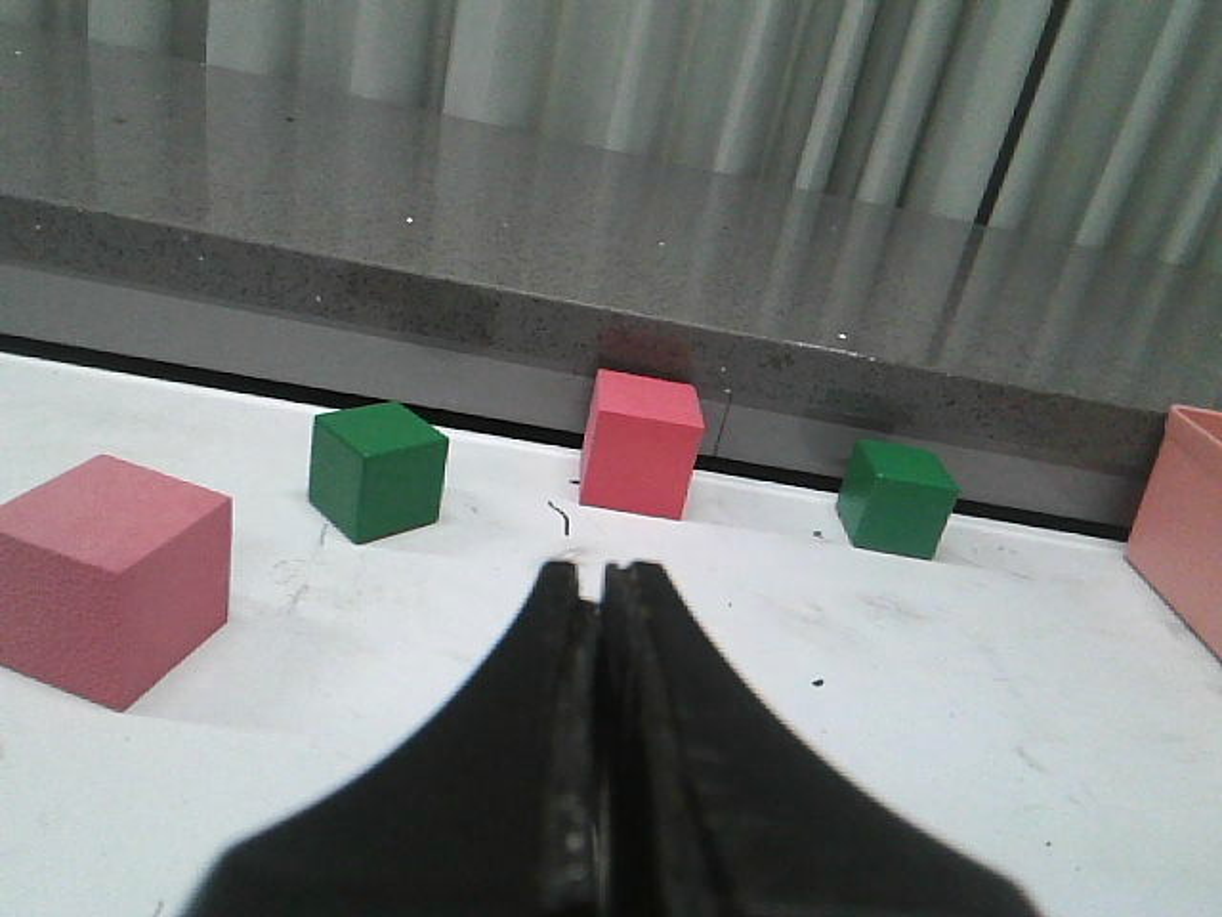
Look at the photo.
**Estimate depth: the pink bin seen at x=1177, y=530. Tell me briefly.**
The pink bin seen at x=1177, y=530 appears at a camera distance of 55.0 centimetres.

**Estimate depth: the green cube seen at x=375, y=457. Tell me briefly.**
The green cube seen at x=375, y=457 appears at a camera distance of 43.5 centimetres.

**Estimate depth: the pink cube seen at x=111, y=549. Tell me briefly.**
The pink cube seen at x=111, y=549 appears at a camera distance of 31.7 centimetres.

